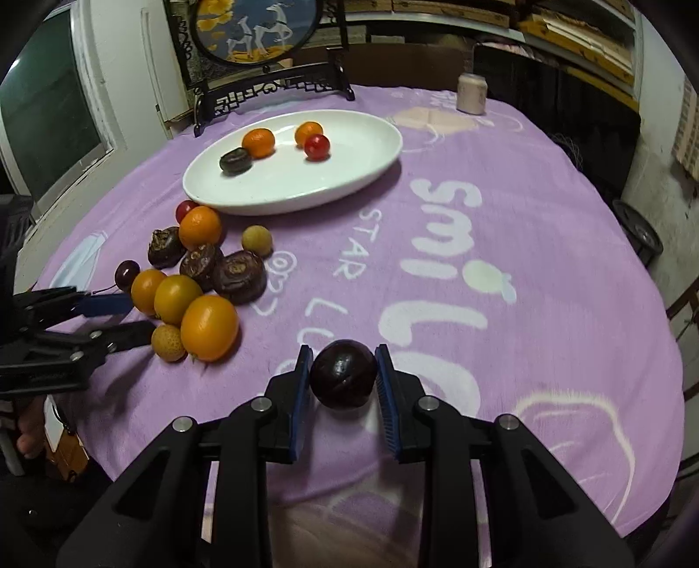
### What gripper opening do I need for the dark purple fruit in centimeters?
3 centimeters

### What's the distance between the small pale jar at column 472, row 94 and the dark purple fruit at column 343, row 374 in centimeters?
58 centimeters

### closer one? the purple printed cloth / the small pale jar
the purple printed cloth

